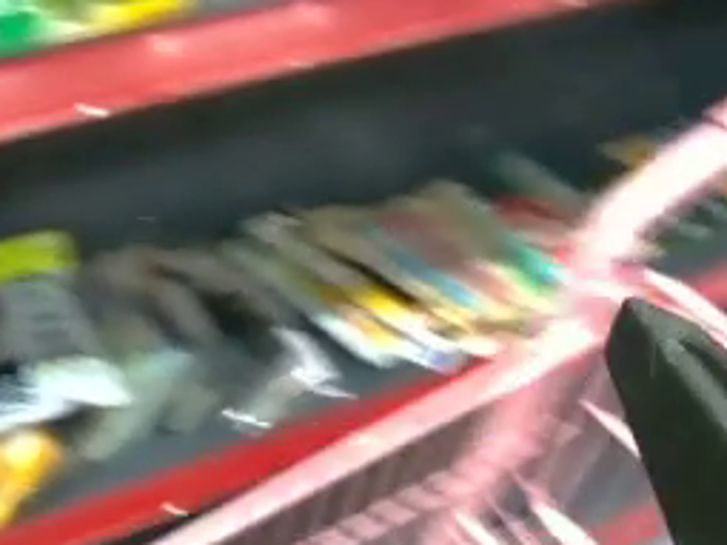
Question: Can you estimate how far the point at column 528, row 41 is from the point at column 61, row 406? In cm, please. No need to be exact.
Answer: 73

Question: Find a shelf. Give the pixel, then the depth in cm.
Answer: column 209, row 52, 61 cm

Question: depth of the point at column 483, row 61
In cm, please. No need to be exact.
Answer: 119

